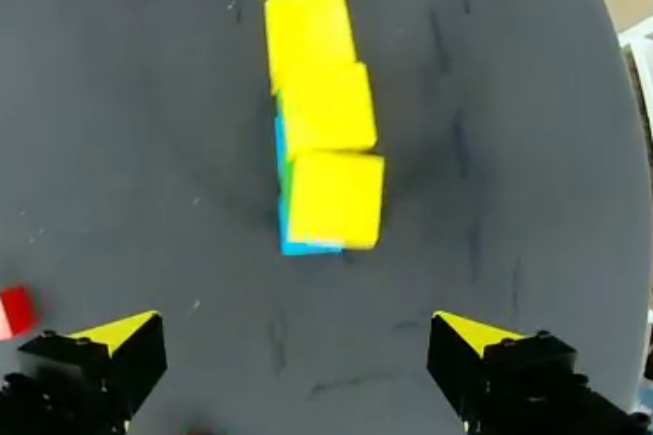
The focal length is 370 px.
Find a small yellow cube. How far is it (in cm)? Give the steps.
Position in the image: (323, 96)
Opposite edges: (281, 114), (370, 103)
Apparent span = sqrt((370 - 281)**2 + (114 - 103)**2) = 90 px
Physical span ~ 3.1 cm
Distance = focal length * physical span / apparent span = 370 * 3.1 / 90 = 12.7 cm
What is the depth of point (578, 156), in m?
0.228
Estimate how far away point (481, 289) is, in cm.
21.6
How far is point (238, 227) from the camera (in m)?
0.209
